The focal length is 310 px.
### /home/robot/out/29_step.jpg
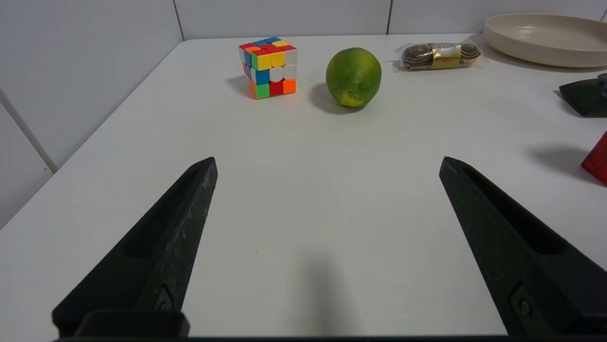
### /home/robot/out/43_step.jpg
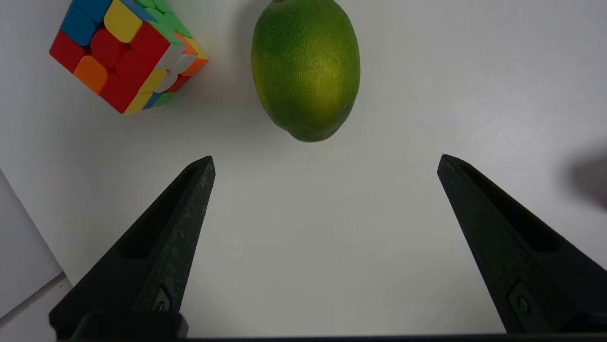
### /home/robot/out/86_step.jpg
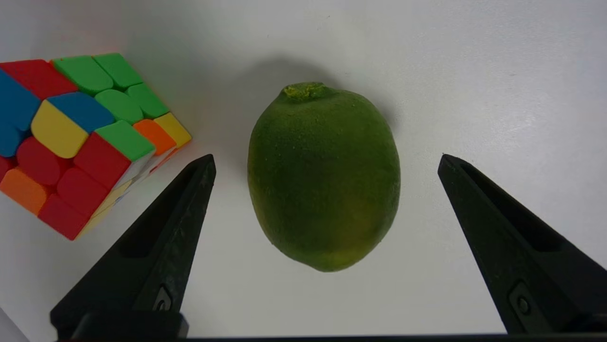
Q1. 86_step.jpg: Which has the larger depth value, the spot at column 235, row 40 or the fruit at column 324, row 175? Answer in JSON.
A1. {"value": "spot at column 235, row 40"}

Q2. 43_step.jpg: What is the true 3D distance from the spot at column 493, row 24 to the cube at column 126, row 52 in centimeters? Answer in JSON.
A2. {"value_cm": 23.2}

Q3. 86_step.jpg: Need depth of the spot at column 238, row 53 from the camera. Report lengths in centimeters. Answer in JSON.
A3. {"value_cm": 15.7}

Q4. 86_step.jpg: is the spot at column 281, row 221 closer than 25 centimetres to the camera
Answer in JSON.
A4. {"value": true}

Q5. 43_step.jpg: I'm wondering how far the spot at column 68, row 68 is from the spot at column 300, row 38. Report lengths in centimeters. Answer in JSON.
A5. {"value_cm": 14.4}

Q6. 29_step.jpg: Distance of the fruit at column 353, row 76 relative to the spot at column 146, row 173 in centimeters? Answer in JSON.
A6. {"value_cm": 23.3}

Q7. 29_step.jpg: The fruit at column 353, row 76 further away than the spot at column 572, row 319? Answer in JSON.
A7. {"value": true}

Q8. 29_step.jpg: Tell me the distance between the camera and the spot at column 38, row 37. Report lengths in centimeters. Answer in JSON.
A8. {"value_cm": 28.2}

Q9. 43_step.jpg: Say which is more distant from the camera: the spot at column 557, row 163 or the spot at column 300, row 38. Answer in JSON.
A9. {"value": "spot at column 557, row 163"}

